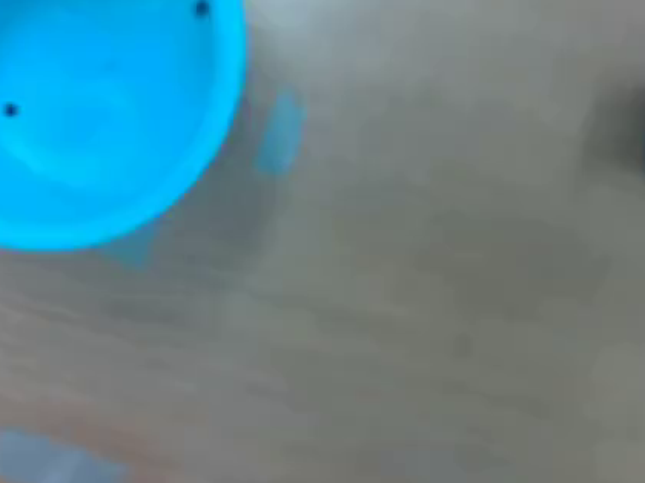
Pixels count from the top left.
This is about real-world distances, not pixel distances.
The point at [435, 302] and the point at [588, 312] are 4.7 cm apart.
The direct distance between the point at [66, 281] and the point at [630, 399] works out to 18.4 cm.
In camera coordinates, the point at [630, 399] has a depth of 30.2 cm.
